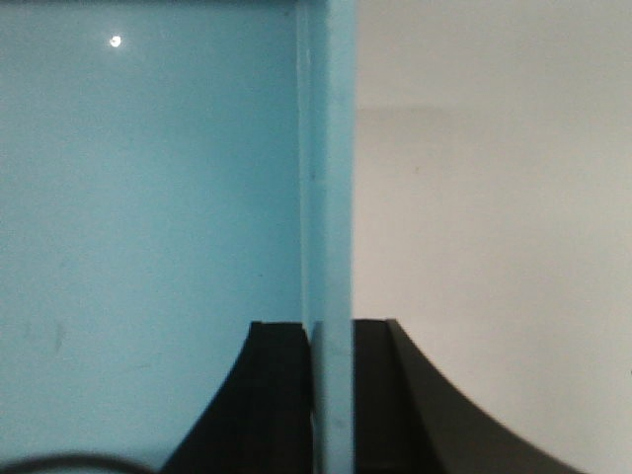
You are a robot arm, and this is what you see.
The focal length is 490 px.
The range from the camera to point (231, 174) is 200 mm.
When point (517, 255) and point (265, 152) are compared by camera distance, the farther is point (517, 255).
From where the picture was taken, point (490, 159) is about 269 mm away.
